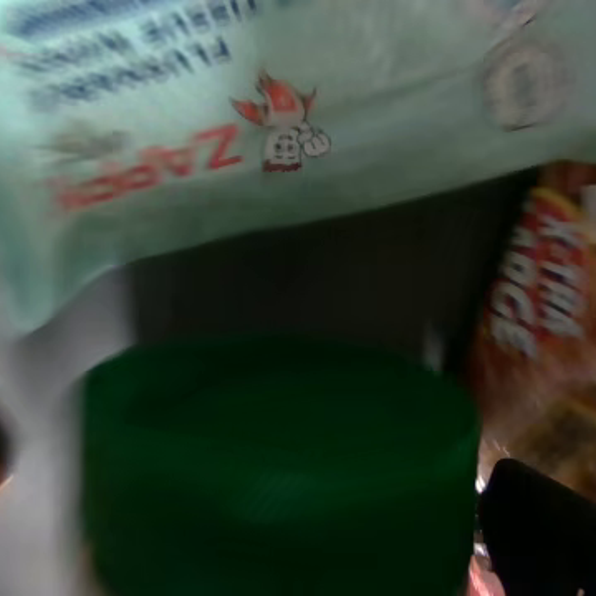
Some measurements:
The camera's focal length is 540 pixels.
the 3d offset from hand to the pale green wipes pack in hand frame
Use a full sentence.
Relative to the jaws and in their own frame, the pale green wipes pack is 0.3 in to the left, 2.3 in up and 0.7 in forward.
